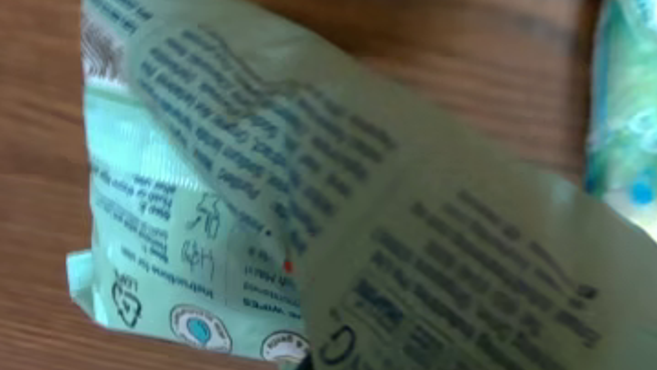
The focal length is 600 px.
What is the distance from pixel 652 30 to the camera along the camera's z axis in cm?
13.2

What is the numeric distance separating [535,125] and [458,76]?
2.7 cm

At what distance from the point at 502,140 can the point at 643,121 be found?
0.04 meters

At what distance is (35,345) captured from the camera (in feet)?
0.79

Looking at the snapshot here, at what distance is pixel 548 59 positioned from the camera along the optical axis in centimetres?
16.3

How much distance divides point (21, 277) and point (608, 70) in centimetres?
21.1

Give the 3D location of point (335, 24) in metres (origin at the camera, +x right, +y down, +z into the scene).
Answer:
(0.003, -0.048, 0.176)

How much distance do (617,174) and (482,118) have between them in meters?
0.04

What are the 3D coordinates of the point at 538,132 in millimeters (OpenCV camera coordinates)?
(63, -15, 170)

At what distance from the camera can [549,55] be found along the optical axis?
0.534ft

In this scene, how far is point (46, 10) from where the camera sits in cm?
19.7

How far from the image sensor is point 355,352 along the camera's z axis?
0.212ft

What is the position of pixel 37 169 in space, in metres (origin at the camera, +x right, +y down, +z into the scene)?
(-0.098, -0.006, 0.216)

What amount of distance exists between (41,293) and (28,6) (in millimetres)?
102

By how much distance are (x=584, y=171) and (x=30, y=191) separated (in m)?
0.18

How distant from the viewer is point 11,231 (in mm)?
226

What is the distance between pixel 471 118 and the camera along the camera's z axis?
17.3 cm

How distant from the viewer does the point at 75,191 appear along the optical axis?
8.45 inches
